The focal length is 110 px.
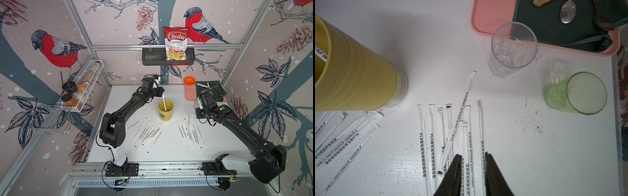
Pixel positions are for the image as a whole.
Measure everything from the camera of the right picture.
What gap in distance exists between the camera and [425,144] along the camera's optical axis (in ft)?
0.849

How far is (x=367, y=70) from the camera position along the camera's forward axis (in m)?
0.165

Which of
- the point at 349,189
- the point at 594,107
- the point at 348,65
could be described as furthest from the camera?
the point at 349,189

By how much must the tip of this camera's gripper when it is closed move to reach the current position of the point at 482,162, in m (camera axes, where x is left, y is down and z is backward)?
(-0.023, 0.092, -0.161)

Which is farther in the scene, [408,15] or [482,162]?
[408,15]

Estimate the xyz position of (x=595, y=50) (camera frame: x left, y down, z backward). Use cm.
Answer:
(-31.8, -11.1, -28.1)

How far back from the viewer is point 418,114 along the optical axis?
0.268 metres

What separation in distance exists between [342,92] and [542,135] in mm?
371

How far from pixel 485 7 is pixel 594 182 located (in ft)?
1.586

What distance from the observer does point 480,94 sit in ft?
0.903

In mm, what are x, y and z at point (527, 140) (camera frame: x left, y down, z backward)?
(-132, 97, -263)

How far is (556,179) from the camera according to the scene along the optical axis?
253 millimetres

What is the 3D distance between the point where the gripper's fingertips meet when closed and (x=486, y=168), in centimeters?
1.4

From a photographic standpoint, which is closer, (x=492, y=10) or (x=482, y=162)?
(x=482, y=162)

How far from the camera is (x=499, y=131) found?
0.265 m

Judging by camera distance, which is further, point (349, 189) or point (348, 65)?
point (349, 189)

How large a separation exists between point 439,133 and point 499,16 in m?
0.326

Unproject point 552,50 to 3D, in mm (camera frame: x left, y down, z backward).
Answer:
(-212, -115, -291)

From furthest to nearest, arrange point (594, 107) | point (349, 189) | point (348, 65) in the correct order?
point (349, 189) → point (594, 107) → point (348, 65)

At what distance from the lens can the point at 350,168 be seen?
0.828 feet

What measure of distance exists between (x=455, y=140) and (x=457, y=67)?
0.555ft

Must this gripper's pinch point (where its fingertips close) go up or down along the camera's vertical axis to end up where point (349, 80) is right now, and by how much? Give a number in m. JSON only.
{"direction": "up", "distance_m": 0.070}

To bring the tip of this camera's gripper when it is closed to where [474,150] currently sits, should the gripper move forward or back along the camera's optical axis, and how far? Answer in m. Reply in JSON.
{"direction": "forward", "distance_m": 0.165}

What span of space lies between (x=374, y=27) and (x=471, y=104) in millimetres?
324

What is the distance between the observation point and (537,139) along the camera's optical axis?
0.263 meters

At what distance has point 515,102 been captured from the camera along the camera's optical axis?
27.4 cm

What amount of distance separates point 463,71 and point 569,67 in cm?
27.5
